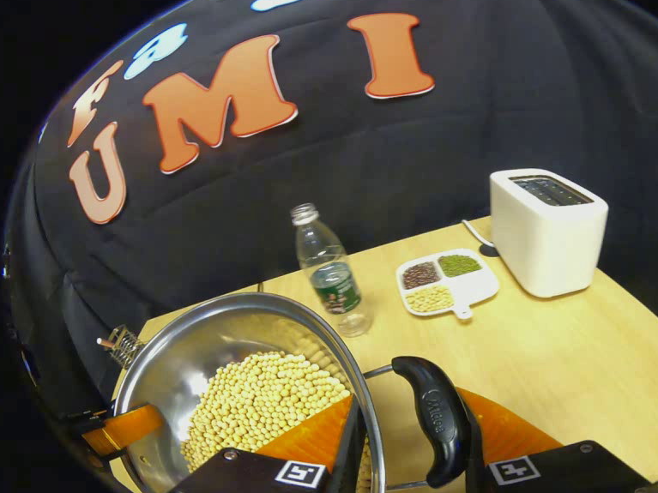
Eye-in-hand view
Depth of the black side handle located at (436, 418) from the viewer?
8.9 cm.
Need the farther of the surface at (564, 314) and the surface at (588, 144) from the camera.
The surface at (588, 144).
please estimate depth for the surface at (568, 305)
25.9 cm.
From where the camera sits, does the surface at (371, 140) lie nearer than the surface at (552, 342)? Answer yes or no.
No.
From this vantage point, how far off is the surface at (482, 131)?
52.5 cm.
I want to know how far the surface at (498, 358) is from the camera.
24.8 cm.
